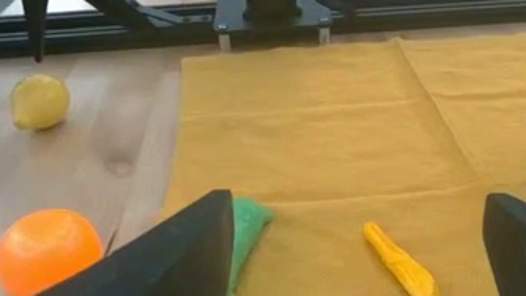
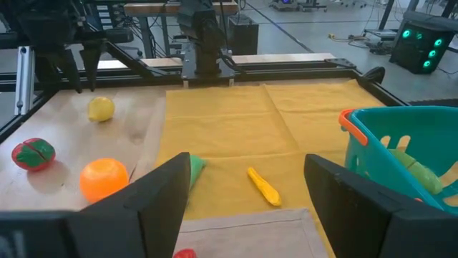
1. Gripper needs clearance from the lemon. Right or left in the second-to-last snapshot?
Right.
